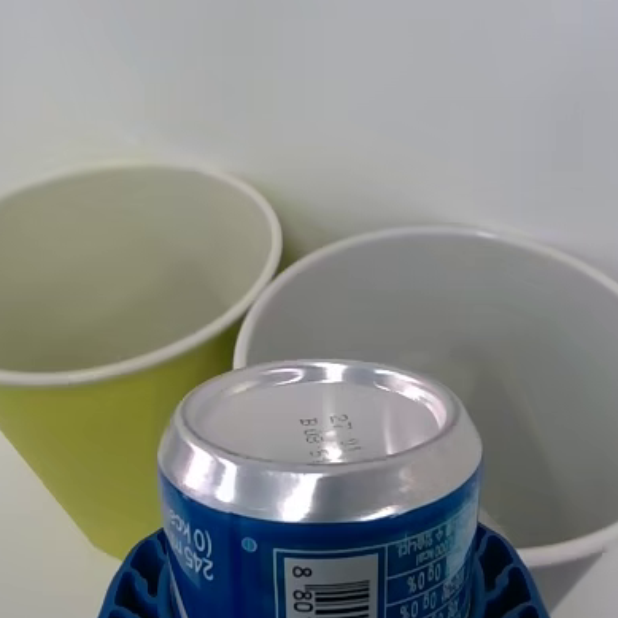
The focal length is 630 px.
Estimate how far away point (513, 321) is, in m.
0.36
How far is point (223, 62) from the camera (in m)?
0.36
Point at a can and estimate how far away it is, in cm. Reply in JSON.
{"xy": [324, 531], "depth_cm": 8.3}
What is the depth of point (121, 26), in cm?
37.3
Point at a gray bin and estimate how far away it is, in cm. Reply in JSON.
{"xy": [472, 388], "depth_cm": 40.5}
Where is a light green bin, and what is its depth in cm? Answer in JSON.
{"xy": [100, 324], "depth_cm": 44.5}
